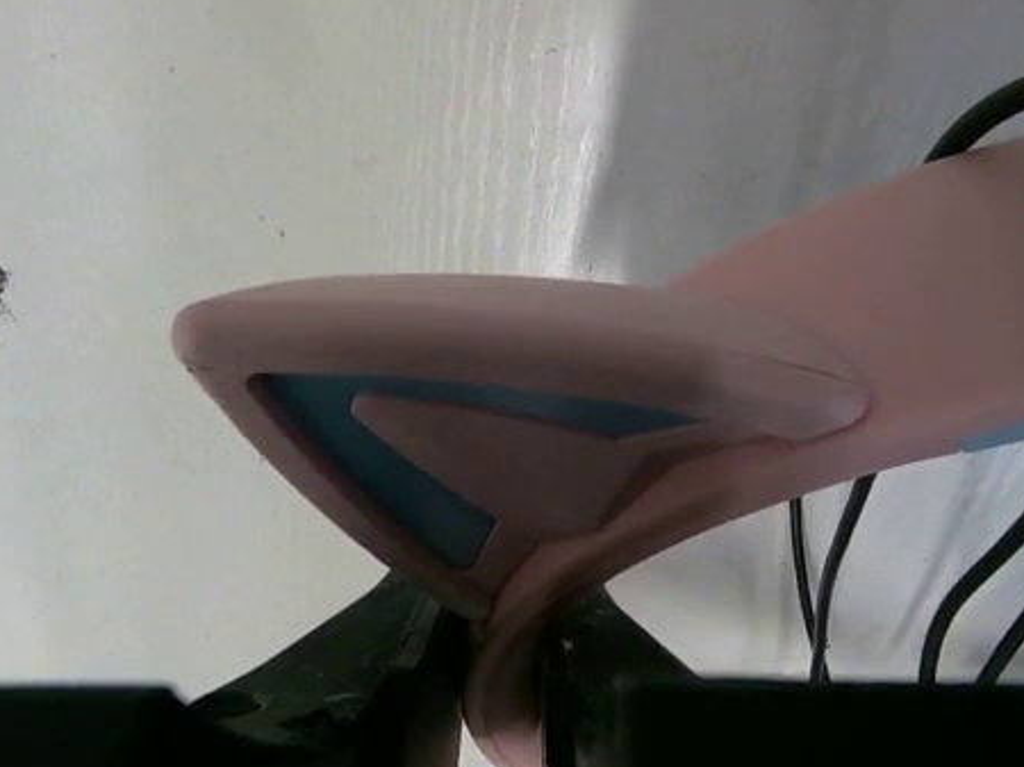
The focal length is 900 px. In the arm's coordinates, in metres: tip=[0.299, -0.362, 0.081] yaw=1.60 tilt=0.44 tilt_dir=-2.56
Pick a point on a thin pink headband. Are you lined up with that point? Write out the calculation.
Thin pink headband: pixel (997, 278)
Where the gripper would land: (587, 380)
Error right in the picture: about 0.055 m
Error up in the picture: about 0.064 m
Picture right, in the arm's axes = (cos(yaw), sin(yaw)) = (cos(1.60), sin(1.60)) = (-0.029, 1.000)
Picture up, in the arm's axes = (-sin(yaw), cos(yaw)) = (-1.000, -0.029)
Move = error right * picture right + error up * picture up = 0.055 * (-0.029, 1.000) + 0.064 * (-1.000, -0.029) = (-0.066, 0.053) m
Target = tip + move = (0.299, -0.362) + (-0.066, 0.053) = (0.233, -0.309) m
Length of the move = sqrt((-0.066)^2 + 0.053^2) = 0.085 m
Lined up (within 0.02 m)? 0.085 >= 0.02, so no
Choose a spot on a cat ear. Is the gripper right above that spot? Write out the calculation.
Cat ear: pixel (499, 383)
Where the gripper would land: (587, 380)
Error right in the picture: about 0.017 m (as if seen from straight overhead; perspective puts the point's pixel left of the landing spot)
Error up in the picture: about 0.057 m
Picture right, in the arm's axes = (cos(yaw), sin(yaw)) = (cos(1.60), sin(1.60)) = (-0.029, 1.000)
Picture up, in the arm's axes = (-sin(yaw), cos(yaw)) = (-1.000, -0.029)
Move = error right * picture right + error up * picture up = 0.017 * (-0.029, 1.000) + 0.057 * (-1.000, -0.029) = (-0.057, 0.015) m
Target = tip + move = (0.299, -0.362) + (-0.057, 0.015) = (0.242, -0.347) m
Length of the move = sqrt((-0.057)^2 + 0.015^2) = 0.059 m
Lined up (within 0.02 m)? 0.059 >= 0.02, so no
